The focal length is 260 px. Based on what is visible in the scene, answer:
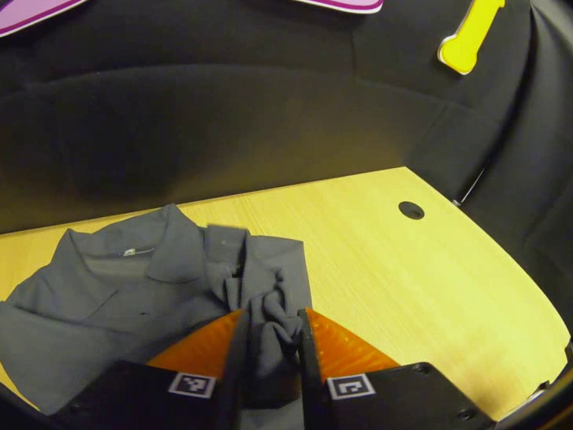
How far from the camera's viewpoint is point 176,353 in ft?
0.271

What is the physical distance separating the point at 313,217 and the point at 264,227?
0.260ft

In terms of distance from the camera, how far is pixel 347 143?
1.194 ft

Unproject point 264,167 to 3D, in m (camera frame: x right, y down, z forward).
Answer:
(-0.031, -0.075, 0.345)

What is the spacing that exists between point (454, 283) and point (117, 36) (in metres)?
0.505

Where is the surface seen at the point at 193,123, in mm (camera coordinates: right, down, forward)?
(-92, -103, 224)

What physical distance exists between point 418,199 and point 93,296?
22.38 inches

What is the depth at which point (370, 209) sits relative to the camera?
0.414m

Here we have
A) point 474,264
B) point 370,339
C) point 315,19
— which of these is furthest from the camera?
point 474,264

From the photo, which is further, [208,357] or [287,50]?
[287,50]

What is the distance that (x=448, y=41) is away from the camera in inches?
8.36

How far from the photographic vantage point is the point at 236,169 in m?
0.322

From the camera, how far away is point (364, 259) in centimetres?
32.8

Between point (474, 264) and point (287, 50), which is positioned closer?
point (287, 50)

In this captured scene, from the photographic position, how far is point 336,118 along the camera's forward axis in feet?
0.985

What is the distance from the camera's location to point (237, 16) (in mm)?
137

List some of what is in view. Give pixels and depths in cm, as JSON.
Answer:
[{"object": "grey collared shirt", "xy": [119, 298], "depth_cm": 22.7}, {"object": "wooden table", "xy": [403, 274], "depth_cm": 31.0}]

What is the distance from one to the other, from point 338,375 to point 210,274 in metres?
0.218
